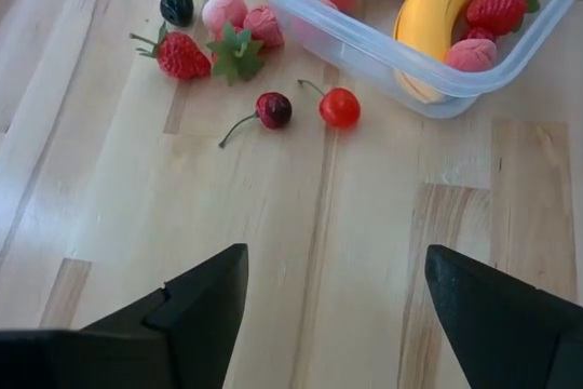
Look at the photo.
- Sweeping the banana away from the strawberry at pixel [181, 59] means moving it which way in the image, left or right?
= right
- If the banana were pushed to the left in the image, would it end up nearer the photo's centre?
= yes
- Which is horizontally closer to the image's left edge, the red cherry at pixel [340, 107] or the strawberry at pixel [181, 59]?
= the strawberry
